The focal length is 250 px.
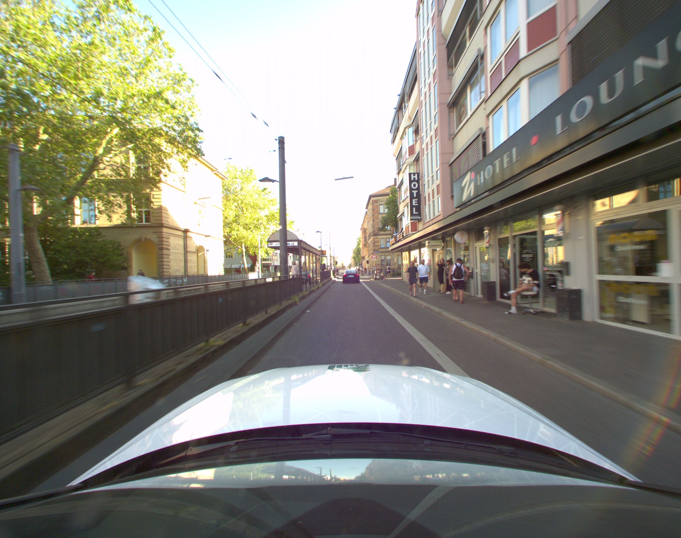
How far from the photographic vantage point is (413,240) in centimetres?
1756

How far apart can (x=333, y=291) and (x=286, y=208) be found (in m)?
8.59

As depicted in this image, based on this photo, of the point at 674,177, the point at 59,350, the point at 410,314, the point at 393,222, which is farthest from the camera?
the point at 393,222

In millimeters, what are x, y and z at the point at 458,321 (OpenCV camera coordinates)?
(3147, 1491, 7113)

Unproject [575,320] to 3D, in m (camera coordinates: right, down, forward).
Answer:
(5.40, 1.24, 5.98)

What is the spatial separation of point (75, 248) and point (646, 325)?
113 feet

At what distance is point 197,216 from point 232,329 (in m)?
32.1

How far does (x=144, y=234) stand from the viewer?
25.8 m

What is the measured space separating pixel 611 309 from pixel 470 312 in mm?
3122

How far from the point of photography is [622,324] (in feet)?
17.1

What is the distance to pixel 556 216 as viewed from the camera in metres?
6.35

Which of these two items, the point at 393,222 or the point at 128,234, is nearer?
the point at 128,234

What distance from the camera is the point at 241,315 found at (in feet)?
17.4

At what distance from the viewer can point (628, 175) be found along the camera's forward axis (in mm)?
4782

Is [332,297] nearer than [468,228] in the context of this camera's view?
No

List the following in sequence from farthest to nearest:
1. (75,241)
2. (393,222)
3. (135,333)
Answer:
1. (393,222)
2. (75,241)
3. (135,333)

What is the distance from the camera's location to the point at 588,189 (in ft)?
18.7

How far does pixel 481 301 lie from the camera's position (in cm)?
987

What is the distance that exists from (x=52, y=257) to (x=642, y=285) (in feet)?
107

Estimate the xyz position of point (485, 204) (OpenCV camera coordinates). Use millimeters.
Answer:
(4367, -1947, 7946)

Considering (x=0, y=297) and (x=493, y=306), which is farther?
(x=0, y=297)

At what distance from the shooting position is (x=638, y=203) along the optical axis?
5.84 meters

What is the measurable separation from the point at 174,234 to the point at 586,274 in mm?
32694
